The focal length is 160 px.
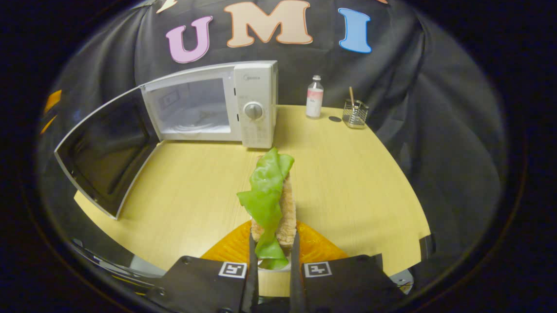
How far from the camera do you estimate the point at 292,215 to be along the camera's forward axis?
0.119 meters

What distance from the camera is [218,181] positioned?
342mm

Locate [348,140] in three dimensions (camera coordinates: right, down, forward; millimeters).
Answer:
(241, -62, 498)

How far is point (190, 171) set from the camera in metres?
0.360

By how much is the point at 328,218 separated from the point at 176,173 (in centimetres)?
38.5

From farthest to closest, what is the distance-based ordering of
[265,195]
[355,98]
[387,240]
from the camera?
1. [355,98]
2. [387,240]
3. [265,195]

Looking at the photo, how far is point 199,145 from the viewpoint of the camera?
44.9 centimetres

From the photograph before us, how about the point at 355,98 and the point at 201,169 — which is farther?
the point at 355,98

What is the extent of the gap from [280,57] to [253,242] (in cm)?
70.2

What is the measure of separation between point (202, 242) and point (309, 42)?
31.72 inches

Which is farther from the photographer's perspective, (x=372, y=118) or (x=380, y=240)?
(x=372, y=118)

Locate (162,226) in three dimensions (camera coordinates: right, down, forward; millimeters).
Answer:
(-239, 165, 226)

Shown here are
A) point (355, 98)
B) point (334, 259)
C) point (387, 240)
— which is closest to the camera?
point (334, 259)

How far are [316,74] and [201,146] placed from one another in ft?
1.881

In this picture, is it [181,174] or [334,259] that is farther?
[181,174]

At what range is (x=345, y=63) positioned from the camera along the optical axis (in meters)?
0.531

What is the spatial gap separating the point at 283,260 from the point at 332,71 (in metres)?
0.739

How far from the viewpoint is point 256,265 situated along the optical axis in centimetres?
7.1

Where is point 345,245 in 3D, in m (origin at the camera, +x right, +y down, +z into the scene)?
(0.125, 0.184, 0.226)

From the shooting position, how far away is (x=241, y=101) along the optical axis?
0.331 meters

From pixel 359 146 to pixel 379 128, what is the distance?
470 millimetres

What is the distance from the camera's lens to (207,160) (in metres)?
0.394

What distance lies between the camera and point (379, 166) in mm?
399
